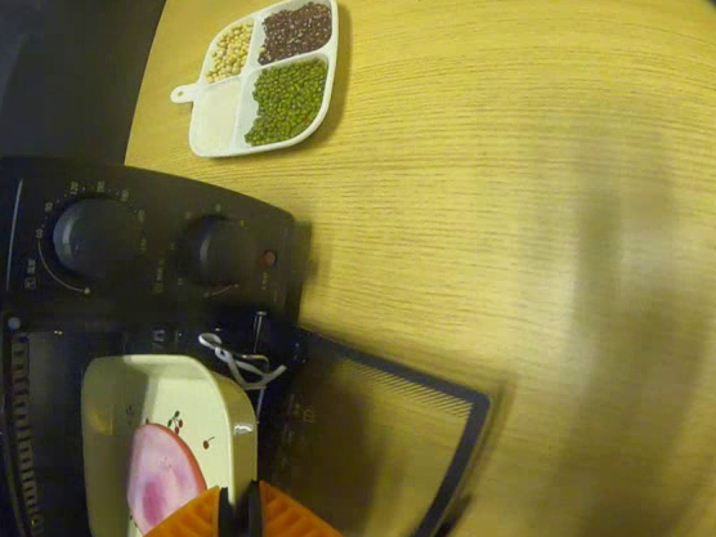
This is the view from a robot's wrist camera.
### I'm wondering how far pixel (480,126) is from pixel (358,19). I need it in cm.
13.8

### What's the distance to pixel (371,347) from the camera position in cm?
23.6

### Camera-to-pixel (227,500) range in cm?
11.0

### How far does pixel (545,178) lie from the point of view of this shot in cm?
18.8

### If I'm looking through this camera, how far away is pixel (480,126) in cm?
20.8

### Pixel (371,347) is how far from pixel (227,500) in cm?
13.9

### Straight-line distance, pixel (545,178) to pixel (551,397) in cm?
11.7

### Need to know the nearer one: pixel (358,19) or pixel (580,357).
pixel (580,357)

